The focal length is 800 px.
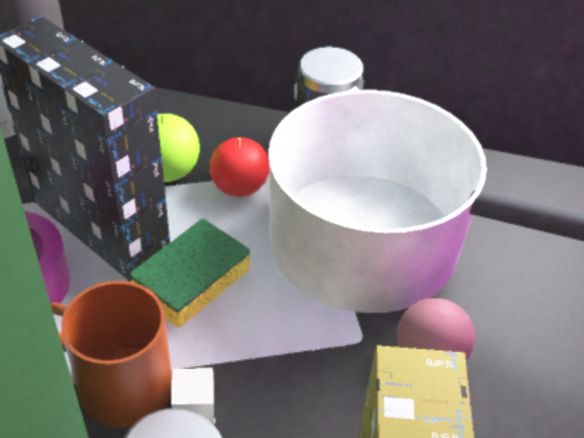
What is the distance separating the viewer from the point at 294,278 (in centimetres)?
78.9

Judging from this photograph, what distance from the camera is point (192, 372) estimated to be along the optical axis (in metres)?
0.68

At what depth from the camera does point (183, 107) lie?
3.253ft

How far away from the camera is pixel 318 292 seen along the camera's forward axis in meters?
0.78

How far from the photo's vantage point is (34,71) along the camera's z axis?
687mm

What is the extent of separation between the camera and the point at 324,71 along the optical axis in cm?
85.0

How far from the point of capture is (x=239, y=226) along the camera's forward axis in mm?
851

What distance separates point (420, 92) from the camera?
1.07 meters

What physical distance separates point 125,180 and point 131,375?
178mm

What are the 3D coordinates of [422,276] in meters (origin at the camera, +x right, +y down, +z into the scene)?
(0.120, 0.054, 0.755)

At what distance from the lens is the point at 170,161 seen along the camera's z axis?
2.793 ft

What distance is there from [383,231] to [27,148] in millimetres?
368

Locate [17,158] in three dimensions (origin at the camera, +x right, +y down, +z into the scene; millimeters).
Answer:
(-319, -71, 914)

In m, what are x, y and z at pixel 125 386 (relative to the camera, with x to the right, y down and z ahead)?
(-0.133, 0.134, 0.633)
